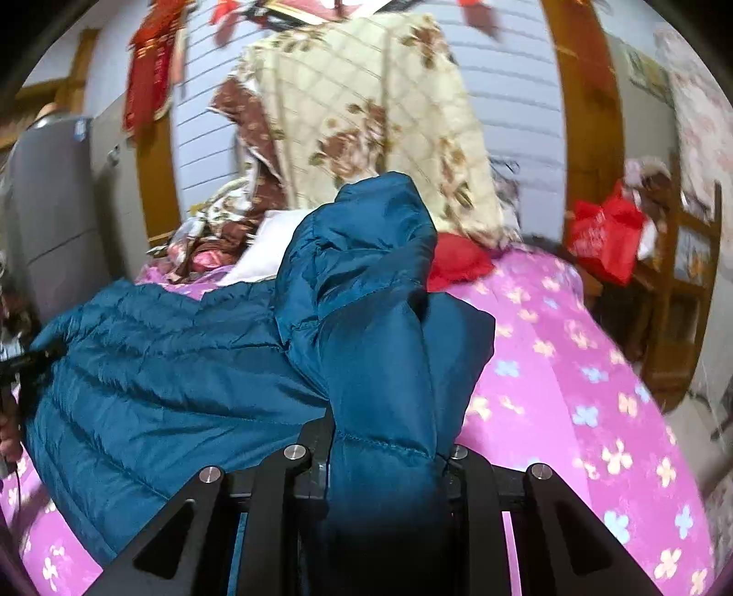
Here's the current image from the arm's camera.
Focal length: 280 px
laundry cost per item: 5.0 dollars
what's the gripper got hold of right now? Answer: it's gripping a puffy blue quilted garment.
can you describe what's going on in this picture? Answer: it's a bedroom with a bed covered in a pinkish-purple flowered sheet, with a cream floral quilt and some pillows at the far end. a puffy blue quilted garment is being held up over the bed in the foreground. there's a wooden chair with a red bag on the right and a tall grey appliance on the left.
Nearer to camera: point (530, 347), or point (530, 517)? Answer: point (530, 517)
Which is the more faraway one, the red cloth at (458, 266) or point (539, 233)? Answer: point (539, 233)
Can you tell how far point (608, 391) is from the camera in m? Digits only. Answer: 0.277
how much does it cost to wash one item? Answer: it costs 5.0 dollars per item.
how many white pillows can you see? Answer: just one
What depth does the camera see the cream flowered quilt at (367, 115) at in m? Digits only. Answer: 0.764
